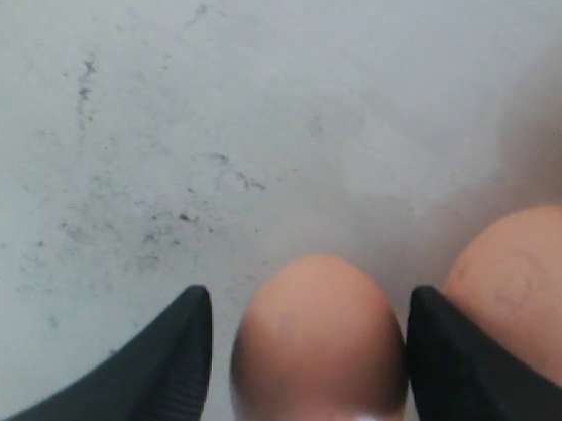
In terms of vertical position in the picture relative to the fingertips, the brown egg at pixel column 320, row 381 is further down.
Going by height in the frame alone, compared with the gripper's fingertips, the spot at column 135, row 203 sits higher.
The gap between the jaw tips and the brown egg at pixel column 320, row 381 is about 21 millimeters.
